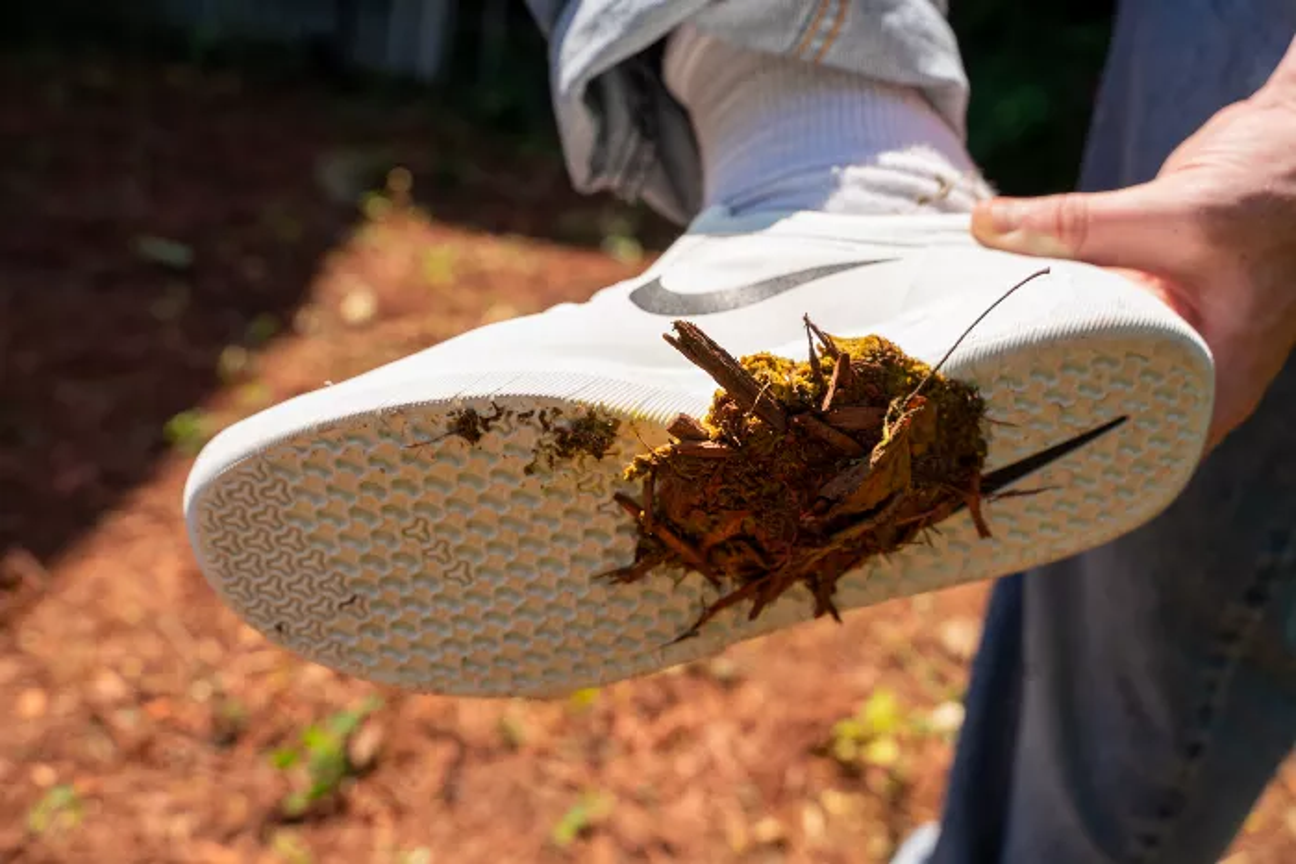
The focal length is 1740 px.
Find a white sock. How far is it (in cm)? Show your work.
Pixel: (813, 135)
Edges: (669, 87), (987, 191)
Span in the image = √((987 − 669)² + (191 − 87)²) = 335 px
True span ≈ 10.1 cm
Depth = focal length × true span ÷ span in the image = 1740 × 10.1 ÷ 335 = 52.5 cm
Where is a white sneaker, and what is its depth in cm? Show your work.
Pixel: (548, 522)
Edges: (200, 559), (1200, 345)
Span in the image = √((1200 − 200)² + (559 − 345)²) = 1023 px
True span ≈ 27.1 cm
Depth = focal length × true span ÷ span in the image = 1740 × 27.1 ÷ 1023 = 46.1 cm
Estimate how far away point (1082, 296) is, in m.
0.44
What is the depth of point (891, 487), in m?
0.44
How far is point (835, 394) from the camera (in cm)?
43.5
